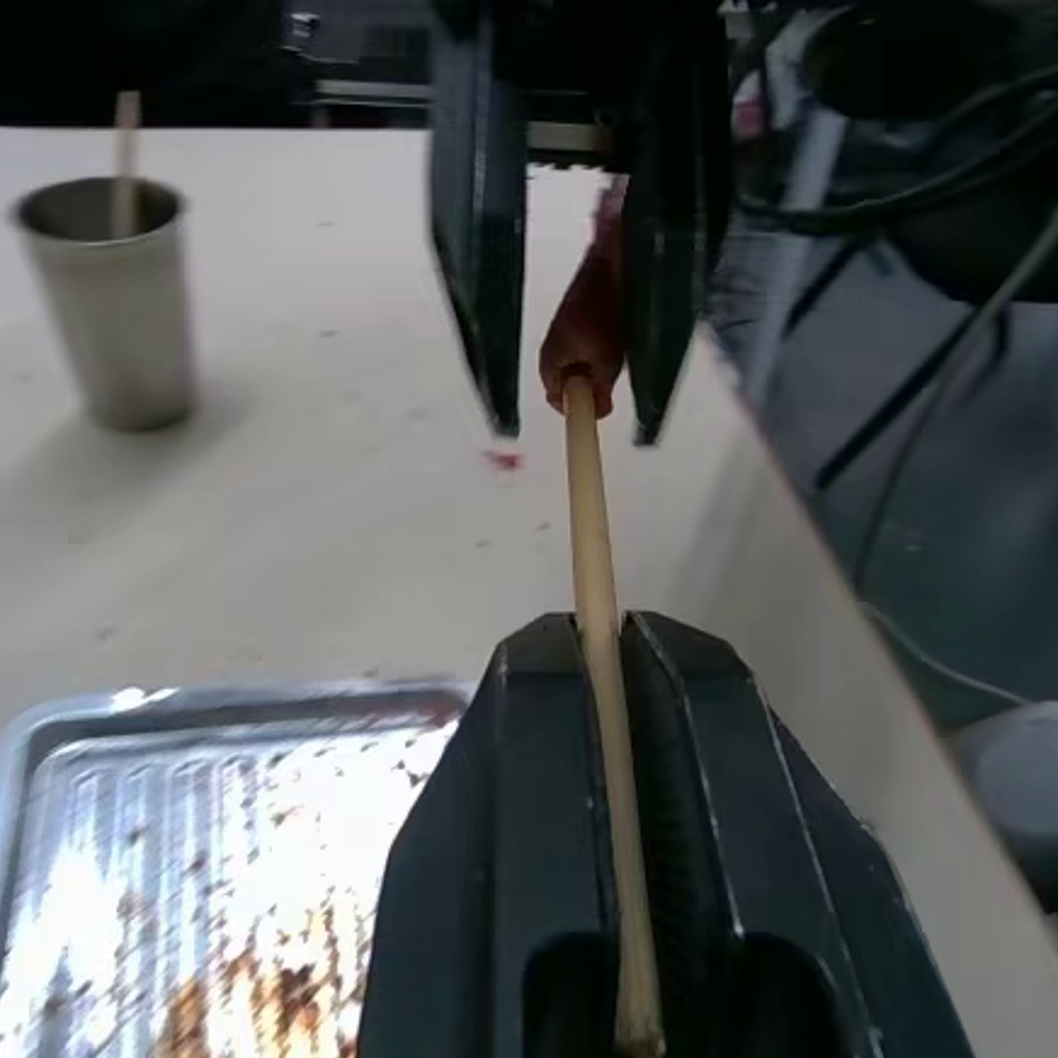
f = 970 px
Which is further into the scene, the dark red sausage or the cup?
[A] the dark red sausage [B] the cup
Answer:
[B]
Planning a pinch grasp on the cup: how wide is it?
[A] 50 millimeters [B] 25 millimeters [C] 12 millimeters [D] 100 millimeters
Answer:
[A]
Judging from the image, how far is the wooden skewer from the dark red sausage?
[A] 34 millimeters [B] 52 millimeters
Answer:
[B]
From where this photo was taken, how far away is the wooden skewer?
[A] 101 millimeters [B] 47 millimeters
Answer:
[A]
Estimate the actual length of the cup.
[A] 173 millimeters [B] 103 millimeters [C] 291 millimeters [D] 490 millimeters
Answer:
[B]
